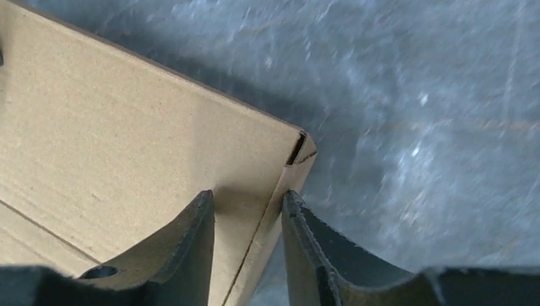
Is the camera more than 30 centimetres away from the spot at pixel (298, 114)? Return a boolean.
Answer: false
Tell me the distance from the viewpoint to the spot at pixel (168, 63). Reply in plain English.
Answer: It's 20.5 centimetres away.
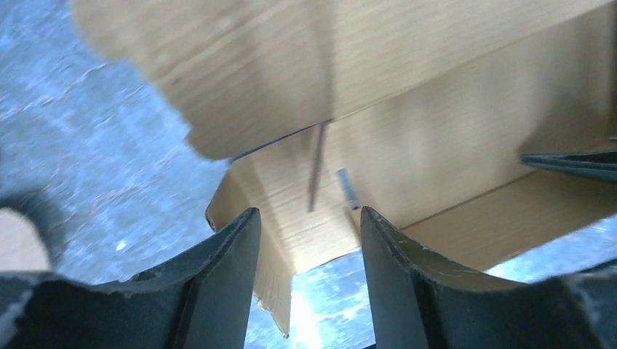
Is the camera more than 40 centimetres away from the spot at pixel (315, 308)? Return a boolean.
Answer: false
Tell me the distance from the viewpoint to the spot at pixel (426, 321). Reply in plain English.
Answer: It's 6.3 centimetres away.
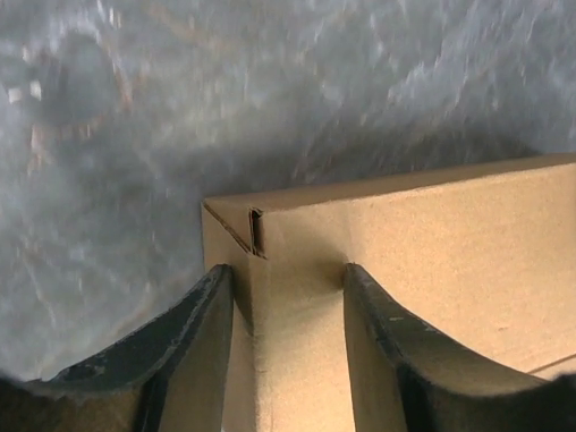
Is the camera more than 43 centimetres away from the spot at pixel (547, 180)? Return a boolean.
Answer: false
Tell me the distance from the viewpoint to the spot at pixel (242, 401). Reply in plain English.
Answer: It's 16.0 centimetres away.
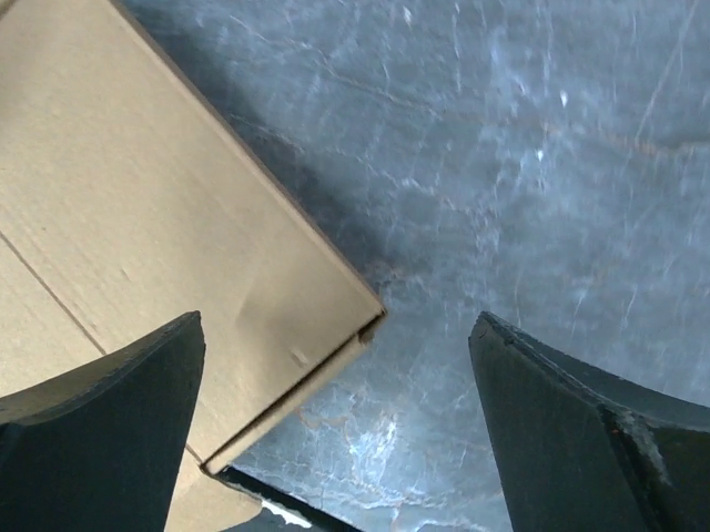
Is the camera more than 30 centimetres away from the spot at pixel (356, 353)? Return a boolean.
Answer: false
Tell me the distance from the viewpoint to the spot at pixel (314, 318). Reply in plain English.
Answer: It's 16.8 centimetres away.
